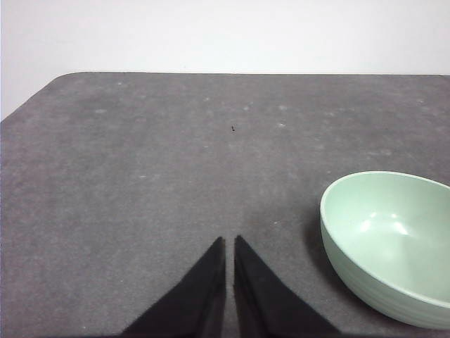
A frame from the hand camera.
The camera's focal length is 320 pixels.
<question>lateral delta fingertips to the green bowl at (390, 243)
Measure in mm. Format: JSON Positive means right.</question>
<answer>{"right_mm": 141}</answer>
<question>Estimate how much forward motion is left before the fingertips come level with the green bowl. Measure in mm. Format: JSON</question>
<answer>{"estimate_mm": 139}</answer>
